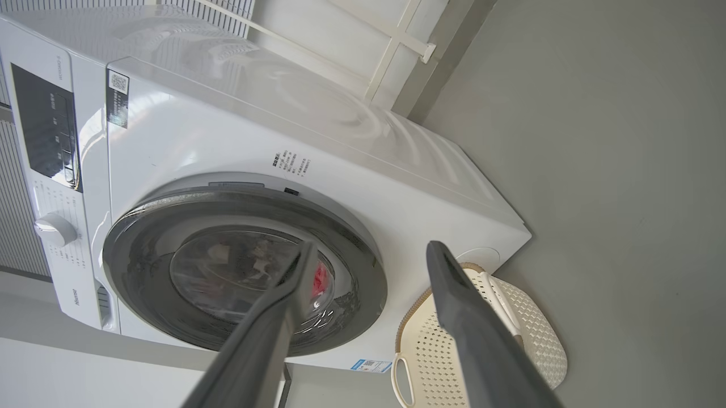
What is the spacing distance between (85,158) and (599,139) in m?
0.79

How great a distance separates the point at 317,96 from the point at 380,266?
13.99 inches

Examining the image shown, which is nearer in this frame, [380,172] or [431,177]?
[380,172]

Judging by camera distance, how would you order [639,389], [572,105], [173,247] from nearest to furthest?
[639,389] < [173,247] < [572,105]

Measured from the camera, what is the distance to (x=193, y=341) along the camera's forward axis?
557 millimetres

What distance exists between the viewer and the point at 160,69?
34.4 cm

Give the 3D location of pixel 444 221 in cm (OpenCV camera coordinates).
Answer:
(14.1, 3.1, 46.6)

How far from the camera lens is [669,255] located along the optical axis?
336 mm

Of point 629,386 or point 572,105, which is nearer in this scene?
point 629,386

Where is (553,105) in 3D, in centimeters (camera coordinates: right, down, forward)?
(40.5, -20.6, 57.0)

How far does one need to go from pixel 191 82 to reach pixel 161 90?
0.05m

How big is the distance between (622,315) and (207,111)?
612 millimetres

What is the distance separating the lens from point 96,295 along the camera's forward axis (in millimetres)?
510

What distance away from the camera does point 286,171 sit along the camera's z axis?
39.2cm

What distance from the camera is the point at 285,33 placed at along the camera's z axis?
1.02 m

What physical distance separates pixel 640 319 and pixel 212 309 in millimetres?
720

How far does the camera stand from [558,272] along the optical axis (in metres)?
0.46

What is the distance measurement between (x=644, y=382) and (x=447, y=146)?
0.58m

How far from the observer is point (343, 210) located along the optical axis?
0.42 meters

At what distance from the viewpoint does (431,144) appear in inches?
26.32

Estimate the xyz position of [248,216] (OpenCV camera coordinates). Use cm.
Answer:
(-15.4, 1.9, 37.9)

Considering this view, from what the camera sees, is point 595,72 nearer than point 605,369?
No

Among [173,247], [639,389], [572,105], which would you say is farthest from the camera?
[572,105]
